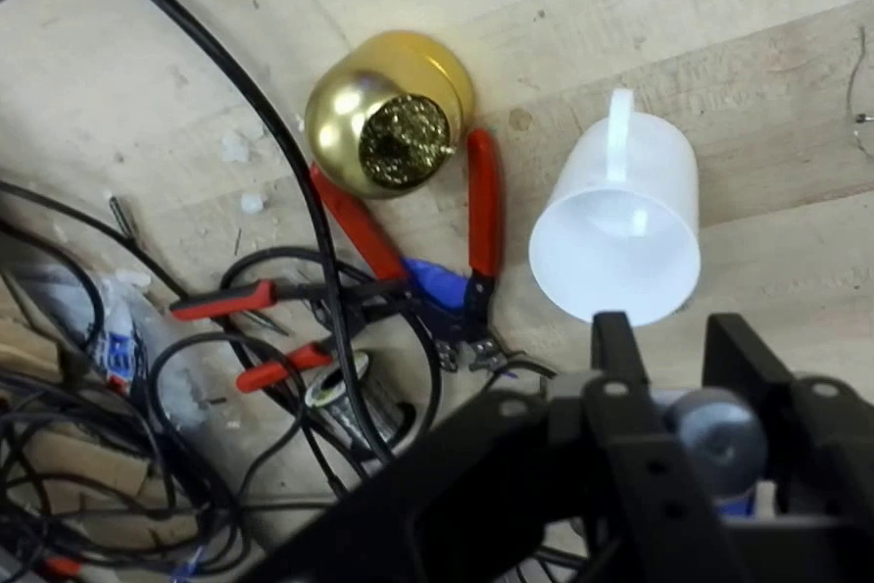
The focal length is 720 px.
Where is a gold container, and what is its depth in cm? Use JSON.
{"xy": [389, 111], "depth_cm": 30.9}
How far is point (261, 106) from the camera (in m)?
0.366
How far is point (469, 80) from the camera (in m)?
0.355
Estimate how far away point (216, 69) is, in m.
0.375
